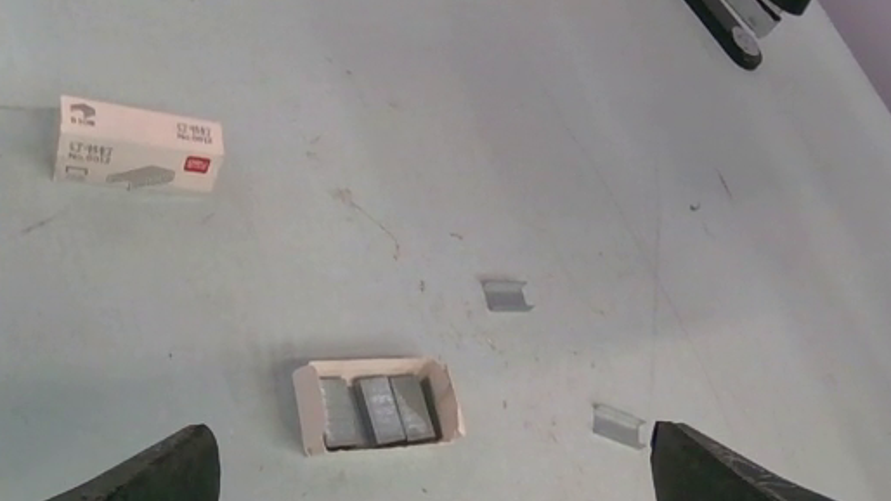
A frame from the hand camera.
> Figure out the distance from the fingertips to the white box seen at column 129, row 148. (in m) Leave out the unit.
0.173
